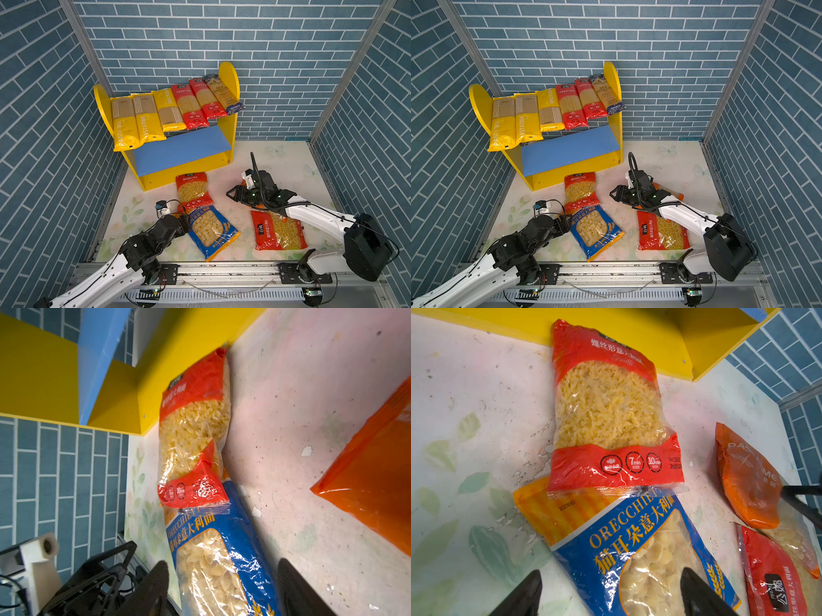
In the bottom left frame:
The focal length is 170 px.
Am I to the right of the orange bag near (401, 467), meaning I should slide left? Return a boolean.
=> false
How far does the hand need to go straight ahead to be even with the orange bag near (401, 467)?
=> about 0.035 meters
